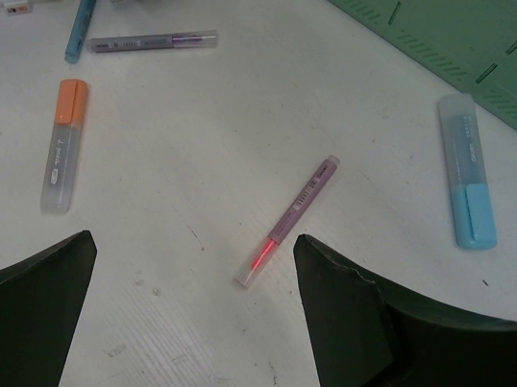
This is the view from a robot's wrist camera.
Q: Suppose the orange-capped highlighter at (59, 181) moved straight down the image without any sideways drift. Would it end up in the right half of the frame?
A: No
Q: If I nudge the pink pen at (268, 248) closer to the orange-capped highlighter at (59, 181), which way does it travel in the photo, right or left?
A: Left
